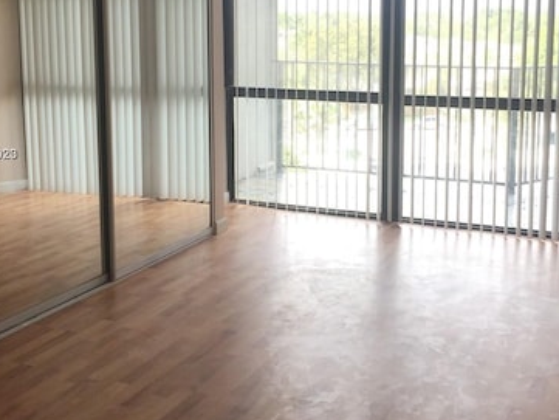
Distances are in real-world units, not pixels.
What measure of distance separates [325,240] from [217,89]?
4.44 ft

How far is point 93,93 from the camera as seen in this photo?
15.0 feet

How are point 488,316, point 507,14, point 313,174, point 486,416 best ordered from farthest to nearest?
point 313,174, point 507,14, point 488,316, point 486,416

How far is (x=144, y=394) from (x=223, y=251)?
2170 mm

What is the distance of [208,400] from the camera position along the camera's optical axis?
3428 millimetres

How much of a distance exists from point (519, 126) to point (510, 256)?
972 millimetres

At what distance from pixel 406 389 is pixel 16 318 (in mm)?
2026

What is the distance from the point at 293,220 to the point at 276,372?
2.86 metres

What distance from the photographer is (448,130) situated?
5975 millimetres

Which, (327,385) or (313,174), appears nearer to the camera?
(327,385)

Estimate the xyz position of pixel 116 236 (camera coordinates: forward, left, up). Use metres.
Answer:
(4.93, 0.98, -0.15)

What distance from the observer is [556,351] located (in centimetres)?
387

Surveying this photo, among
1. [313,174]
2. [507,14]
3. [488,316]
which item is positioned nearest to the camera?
[488,316]

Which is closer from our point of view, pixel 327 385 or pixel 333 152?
pixel 327 385

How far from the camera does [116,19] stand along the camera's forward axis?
4.71m

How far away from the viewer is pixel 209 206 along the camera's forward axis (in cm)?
594

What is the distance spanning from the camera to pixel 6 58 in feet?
13.2

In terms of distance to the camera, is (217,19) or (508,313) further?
(217,19)

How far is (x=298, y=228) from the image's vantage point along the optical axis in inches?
245

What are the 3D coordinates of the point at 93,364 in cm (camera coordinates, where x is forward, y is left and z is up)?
(379, 85, -71)

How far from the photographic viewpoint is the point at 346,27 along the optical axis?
6.15 m

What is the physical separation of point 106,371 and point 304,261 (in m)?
1.95

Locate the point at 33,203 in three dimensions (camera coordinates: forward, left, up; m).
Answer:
(4.29, 1.29, 0.04)
